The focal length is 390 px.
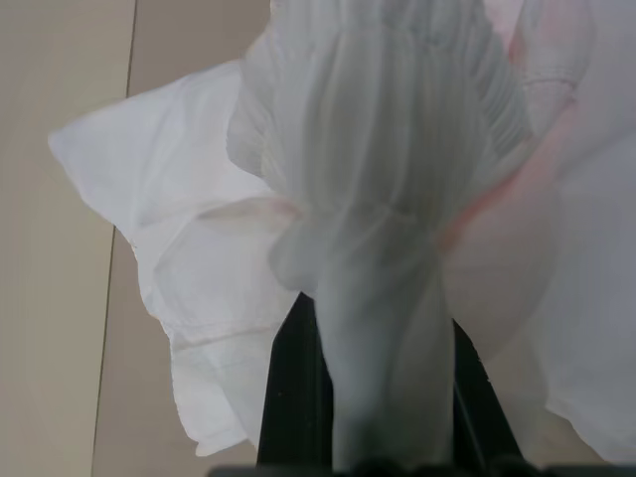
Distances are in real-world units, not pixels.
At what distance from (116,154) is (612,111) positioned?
189mm

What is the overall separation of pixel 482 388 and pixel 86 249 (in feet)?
0.73

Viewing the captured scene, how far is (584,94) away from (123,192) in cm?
17.5

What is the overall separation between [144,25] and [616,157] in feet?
0.85

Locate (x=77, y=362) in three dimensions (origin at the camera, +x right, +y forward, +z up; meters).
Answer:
(-0.125, 0.205, -0.065)

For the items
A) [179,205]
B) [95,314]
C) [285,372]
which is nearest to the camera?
[285,372]

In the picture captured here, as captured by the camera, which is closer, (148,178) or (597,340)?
(597,340)

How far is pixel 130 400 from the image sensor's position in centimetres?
18.1

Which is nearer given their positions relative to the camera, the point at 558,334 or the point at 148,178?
the point at 558,334

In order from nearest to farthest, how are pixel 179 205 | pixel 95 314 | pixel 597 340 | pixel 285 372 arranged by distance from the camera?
1. pixel 285 372
2. pixel 597 340
3. pixel 179 205
4. pixel 95 314

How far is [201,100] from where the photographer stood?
155 millimetres

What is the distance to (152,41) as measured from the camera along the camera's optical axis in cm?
23.5

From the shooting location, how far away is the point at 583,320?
0.11 m

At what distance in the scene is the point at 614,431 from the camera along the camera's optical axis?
0.10m

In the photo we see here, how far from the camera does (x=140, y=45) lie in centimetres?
23.9

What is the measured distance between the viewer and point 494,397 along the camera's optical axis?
65mm

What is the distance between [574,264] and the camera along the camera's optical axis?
117 mm

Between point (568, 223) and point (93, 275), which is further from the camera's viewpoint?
point (93, 275)

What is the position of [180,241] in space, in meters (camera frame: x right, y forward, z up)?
(-0.047, 0.138, -0.001)

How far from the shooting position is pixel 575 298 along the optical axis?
0.380 ft

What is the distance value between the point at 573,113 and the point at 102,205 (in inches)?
7.49

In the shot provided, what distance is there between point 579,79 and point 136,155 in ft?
0.54

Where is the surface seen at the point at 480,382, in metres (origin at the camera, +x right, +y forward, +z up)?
(0.030, 0.067, -0.025)
